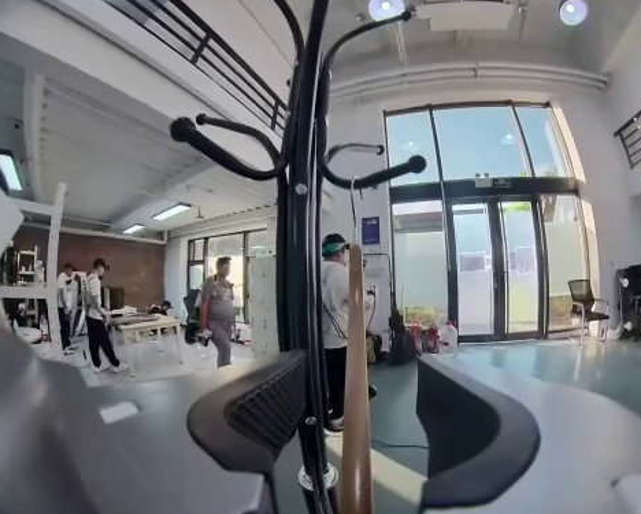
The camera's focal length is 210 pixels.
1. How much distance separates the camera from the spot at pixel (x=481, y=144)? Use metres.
~2.62 meters
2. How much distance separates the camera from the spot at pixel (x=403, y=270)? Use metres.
~3.15 meters
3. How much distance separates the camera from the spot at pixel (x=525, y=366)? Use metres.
~1.56 meters
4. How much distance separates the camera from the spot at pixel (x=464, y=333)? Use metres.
~2.64 meters
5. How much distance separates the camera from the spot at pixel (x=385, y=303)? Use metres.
~2.97 meters
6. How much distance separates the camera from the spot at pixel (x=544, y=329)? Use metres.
~2.01 meters
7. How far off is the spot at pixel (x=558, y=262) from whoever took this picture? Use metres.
~1.98 meters
